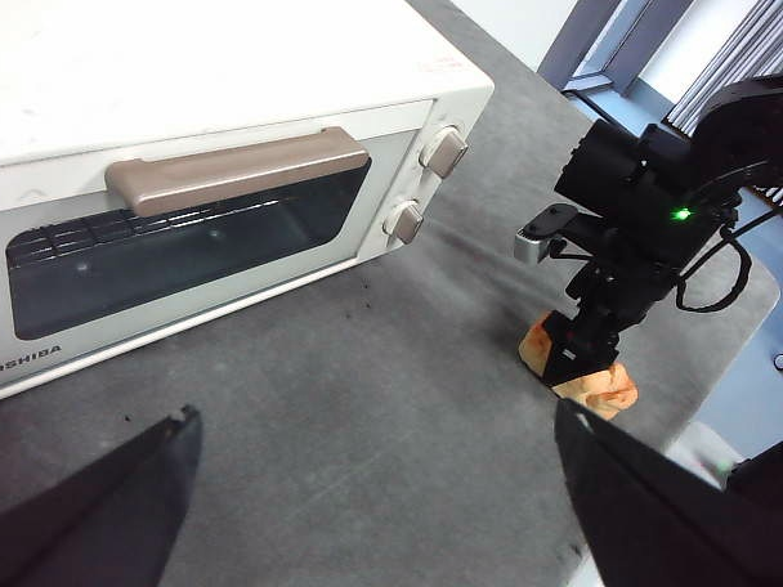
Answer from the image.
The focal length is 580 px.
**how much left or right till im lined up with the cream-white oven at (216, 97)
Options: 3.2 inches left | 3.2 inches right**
3.2 inches left

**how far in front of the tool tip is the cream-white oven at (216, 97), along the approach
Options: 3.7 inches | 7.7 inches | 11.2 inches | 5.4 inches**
7.7 inches

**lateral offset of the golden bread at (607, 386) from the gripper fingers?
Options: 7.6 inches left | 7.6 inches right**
7.6 inches right

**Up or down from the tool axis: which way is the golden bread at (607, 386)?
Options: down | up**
down

